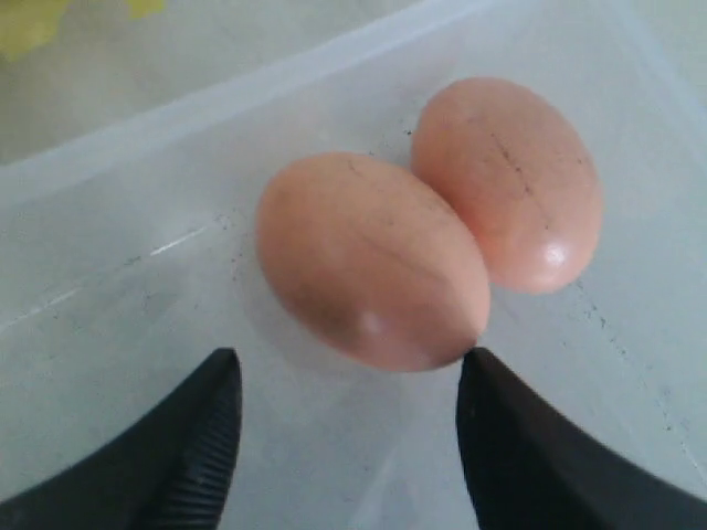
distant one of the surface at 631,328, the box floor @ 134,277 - The surface at 631,328.
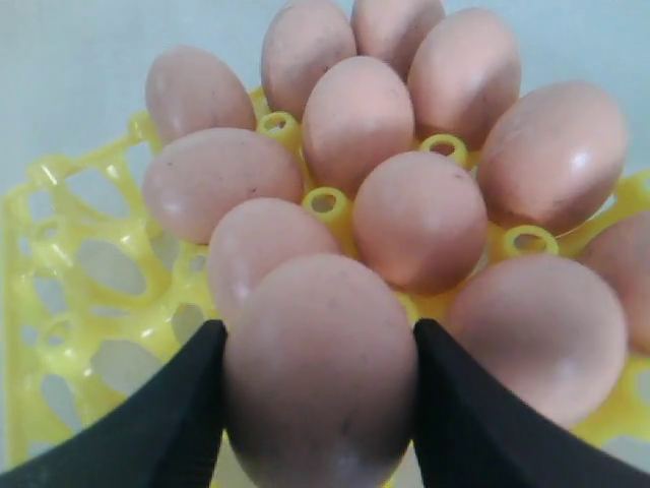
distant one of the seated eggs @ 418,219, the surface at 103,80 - The surface at 103,80.
